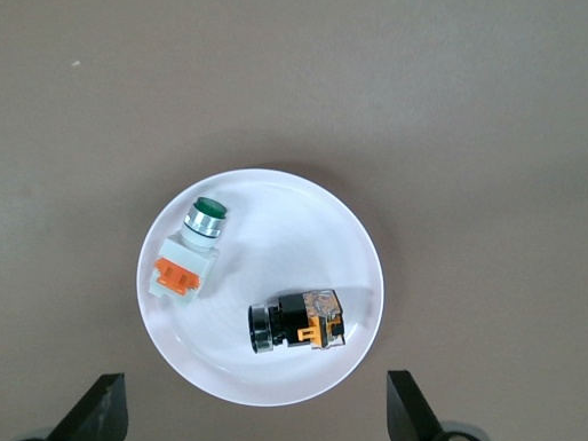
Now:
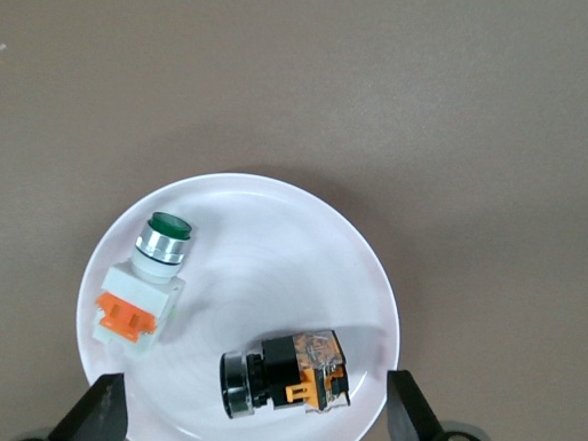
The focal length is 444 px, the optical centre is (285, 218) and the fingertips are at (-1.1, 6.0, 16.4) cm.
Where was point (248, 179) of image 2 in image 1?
[270, 173]
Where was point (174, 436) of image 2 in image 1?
[210, 370]
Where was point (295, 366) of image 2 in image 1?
[305, 315]
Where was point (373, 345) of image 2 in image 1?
[363, 301]
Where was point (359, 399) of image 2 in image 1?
[352, 341]
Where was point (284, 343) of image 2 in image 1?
[296, 298]
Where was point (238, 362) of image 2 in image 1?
[262, 312]
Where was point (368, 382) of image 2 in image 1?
[360, 329]
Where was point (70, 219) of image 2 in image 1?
[129, 199]
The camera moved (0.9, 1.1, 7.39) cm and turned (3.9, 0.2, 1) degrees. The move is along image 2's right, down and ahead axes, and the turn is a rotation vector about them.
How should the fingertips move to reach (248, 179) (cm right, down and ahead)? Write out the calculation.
In image 1: (270, 173)
Lens distortion: small
With the camera's turn undone = (270, 173) rotated by (-3.9, -0.2, -1) degrees = (268, 204)
Disparity in y = 204 - 179 = 25 px
Pixels from centre = 204 - 218 = -14 px
Depth = (focal length * move down - pixels from centre * move ahead) / disparity = (444 * 1.1 - (-14) * 7.39) / 25 = (488.4 - (-103.46)) / 25 = 591.86 / 25 = 23.7 cm
Right of the camera = (x - centre x) * depth / focal length = (248 - 285) * 23.7 / 444 = -2.0 cm
Down from the camera = (y - centre y) * depth / focal length = (179 - 218) * 23.7 / 444 = -2.1 cm
Offset = (right, down, depth) - fingertips = (-2.0, -2.1, 23.7) - (-1.1, 6.0, 16.4) = (-0.9, -8.1, 7.3) cm
Would closing now pinch that exact spot? no
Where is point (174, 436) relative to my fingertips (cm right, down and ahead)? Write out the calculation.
In image 1: (210, 370)
Lens distortion: small
With the camera's turn undone = (210, 370) rotated by (-3.9, -0.2, -1) degrees = (209, 406)
Disparity in x = 209 - 174 = 35 px
Pixels from centre = 209 - 285 = -76 px
Depth = (focal length * move right - pixels from centre * move ahead) / disparity = (444 * 0.9 - (-76) * 7.39) / 35 = (399.6 - (-561.64)) / 35 = 961.24 / 35 = 27.5 cm
Right of the camera ~ -6.9 cm
Down from the camera ~ 13.7 cm
Offset = (right, down, depth) - fingertips = (-6.9, 13.7, 27.5) - (-1.1, 6.0, 16.4) = (-5.8, 7.7, 11.1) cm
Would closing now pinch that exact spot? no
